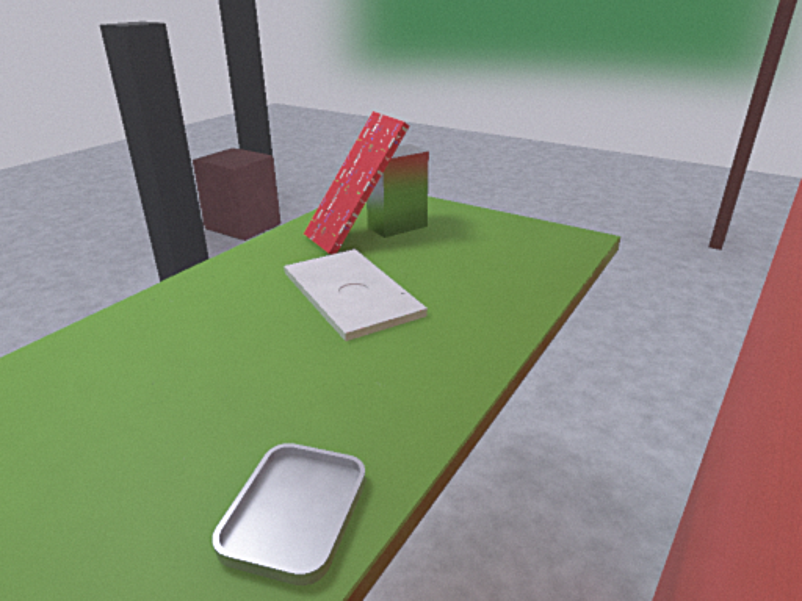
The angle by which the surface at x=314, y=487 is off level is 0°.
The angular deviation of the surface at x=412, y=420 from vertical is 90°.
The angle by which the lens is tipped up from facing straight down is 60°.
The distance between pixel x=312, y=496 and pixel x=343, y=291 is 365 mm.
